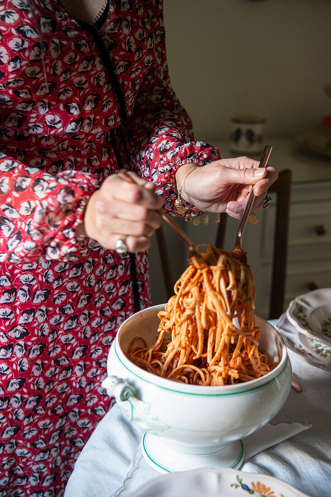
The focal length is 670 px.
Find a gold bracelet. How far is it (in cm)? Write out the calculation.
Position in the image: (186, 207)
Opposite edges: (185, 175), (196, 225)
Apparent span = √((196 − 185)² + (225 − 175)²) = 51 px
True span ≈ 7.7 cm
Depth = focal length × true span / apparent span = 670 × 7.7 / 51 = 101.2 cm
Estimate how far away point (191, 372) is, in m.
0.831
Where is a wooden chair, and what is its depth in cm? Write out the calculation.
Position in the image: (278, 242)
Opposite edges: (272, 318), (281, 172)
Apparent span = √((281 − 272)² + (318 − 172)²) = 146 px
True span ≈ 33.0 cm
Depth = focal length × true span / apparent span = 670 × 33.0 / 146 = 151.4 cm
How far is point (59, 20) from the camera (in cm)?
88.9
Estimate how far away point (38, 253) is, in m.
0.796
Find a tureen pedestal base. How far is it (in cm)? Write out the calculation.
Position in the image: (187, 460)
Opposite edges: (143, 454), (243, 458)
Apparent span = √((243 − 143)² + (458 − 454)²) = 100 px
True span ≈ 12.1 cm
Depth = focal length × true span / apparent span = 670 × 12.1 / 100 = 81.1 cm
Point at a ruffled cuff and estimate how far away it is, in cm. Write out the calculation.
Position in the image: (173, 165)
Opposite edges: (161, 195), (202, 142)
Apparent span = √((202 − 161)² + (195 − 142)²) = 67 px
True span ≈ 10.0 cm
Depth = focal length × true span / apparent span = 670 × 10.0 / 67 = 100.0 cm
